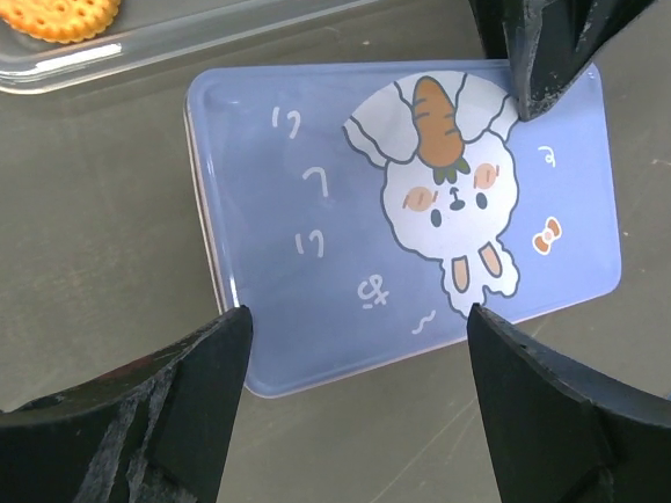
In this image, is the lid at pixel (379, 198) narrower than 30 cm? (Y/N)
Y
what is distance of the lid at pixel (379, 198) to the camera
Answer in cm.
around 17.9 cm
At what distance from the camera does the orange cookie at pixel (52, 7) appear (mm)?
around 170 mm
